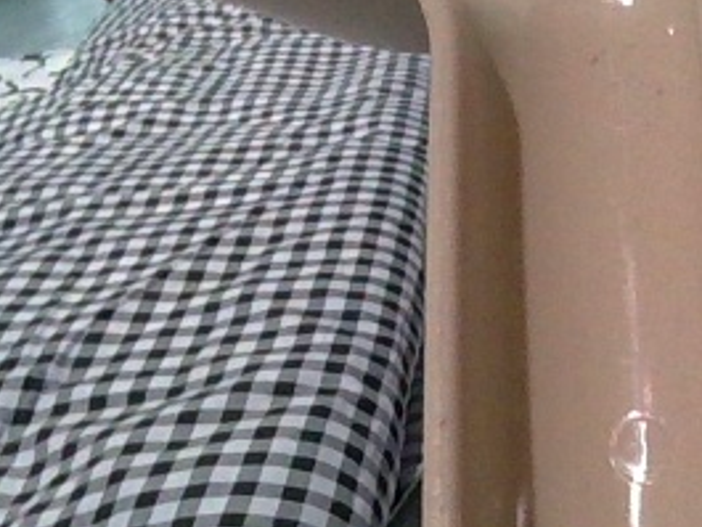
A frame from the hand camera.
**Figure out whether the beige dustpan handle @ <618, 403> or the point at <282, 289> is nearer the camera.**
the beige dustpan handle @ <618, 403>

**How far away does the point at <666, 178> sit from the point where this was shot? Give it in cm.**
9.5 cm

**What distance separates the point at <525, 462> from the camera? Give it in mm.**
89 mm

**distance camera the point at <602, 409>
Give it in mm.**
90 mm

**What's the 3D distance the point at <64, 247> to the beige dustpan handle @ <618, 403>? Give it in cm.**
70.7 cm

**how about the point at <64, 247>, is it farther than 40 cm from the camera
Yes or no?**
yes

